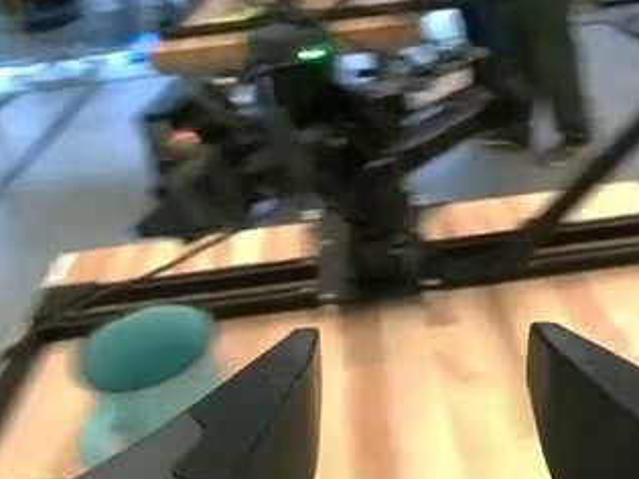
Looking at this photo, what's the depth of the surface at column 33, row 116? Roughly is fine.
Answer: Maybe 4.3 m.
The surface at column 266, row 9 from the surface at column 220, row 415, distance? Roughly is fine.
Answer: Close to 2.1 m.
dist the surface at column 33, row 116 to the surface at column 57, row 94? Roughly is fine.
Answer: They're about 0.5 m apart.
In the actual world, the surface at column 106, row 53 is how far from the surface at column 593, row 279? Roughly is fine.
Answer: Roughly 4.7 m.
Under 0.04 m from the camera, the surface at column 220, row 415?
Answer: Nope
How far off is the surface at column 593, row 279 from whoever took this picture? Roughly is fine.
Answer: It's about 0.7 m away.
